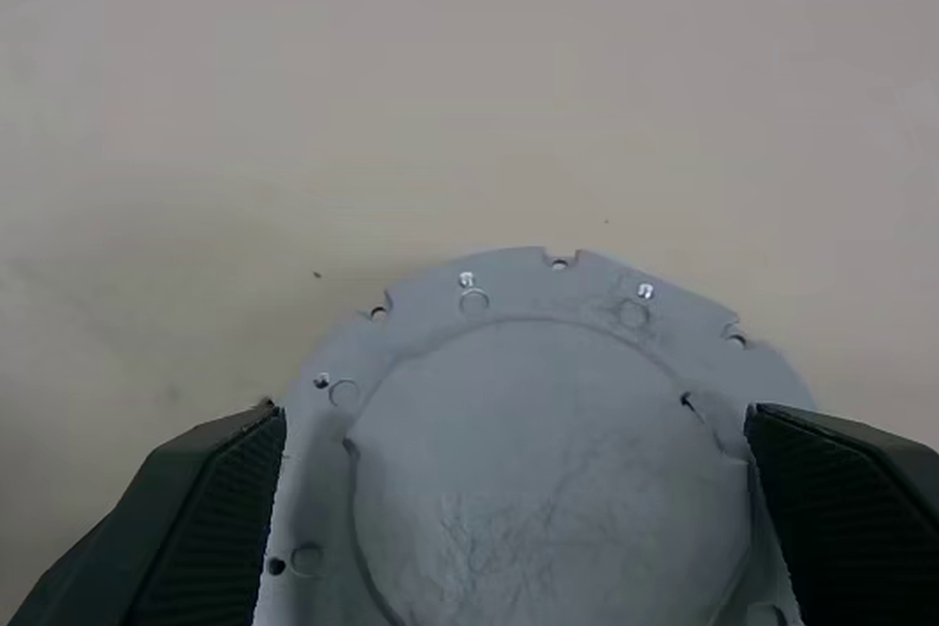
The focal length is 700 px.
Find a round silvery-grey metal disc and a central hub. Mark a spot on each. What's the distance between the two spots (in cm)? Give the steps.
Round silvery-grey metal disc: pixel (524, 561), depth ≈ 9.1 cm
Central hub: pixel (553, 514), depth ≈ 9.1 cm
Difference in the image plane ≈ 0.7 cm
Depth difference = 9.1 - 9.1 = 0.0 cm
Straight-line distance = √(difference in the image plane² + depth difference²) = √(0.7² + 0.0²) = 0.7 cm
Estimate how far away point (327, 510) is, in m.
0.099
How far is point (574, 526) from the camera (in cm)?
9.3
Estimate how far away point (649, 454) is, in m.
0.095
